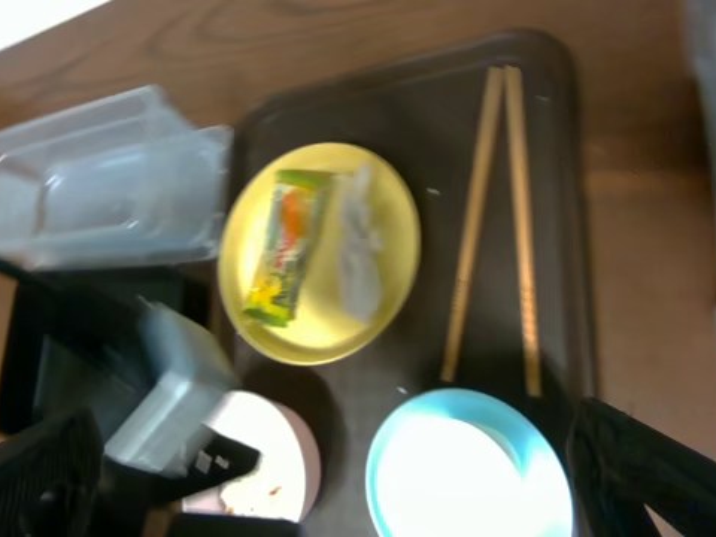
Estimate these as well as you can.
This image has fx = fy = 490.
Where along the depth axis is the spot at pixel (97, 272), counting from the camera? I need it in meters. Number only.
0.512
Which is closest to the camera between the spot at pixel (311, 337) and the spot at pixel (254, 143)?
spot at pixel (311, 337)
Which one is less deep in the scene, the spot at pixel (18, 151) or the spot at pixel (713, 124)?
spot at pixel (713, 124)
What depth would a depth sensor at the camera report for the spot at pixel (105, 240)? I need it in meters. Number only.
0.425
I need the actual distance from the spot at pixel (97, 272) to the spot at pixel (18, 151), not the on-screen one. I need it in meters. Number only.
0.180
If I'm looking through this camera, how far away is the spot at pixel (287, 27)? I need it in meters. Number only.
0.485
